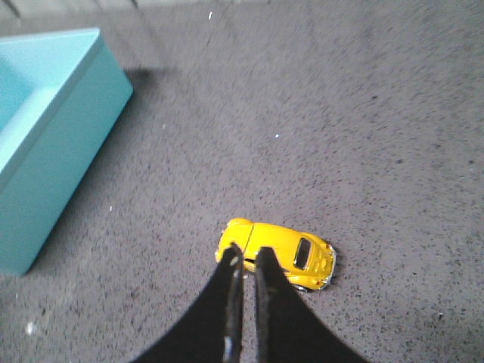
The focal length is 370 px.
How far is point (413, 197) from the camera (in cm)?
33.8
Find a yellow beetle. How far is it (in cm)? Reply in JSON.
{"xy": [306, 257], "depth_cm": 30.6}
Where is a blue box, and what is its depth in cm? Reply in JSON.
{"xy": [66, 90], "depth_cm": 43.2}
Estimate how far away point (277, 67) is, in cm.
49.2
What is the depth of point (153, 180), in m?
0.44
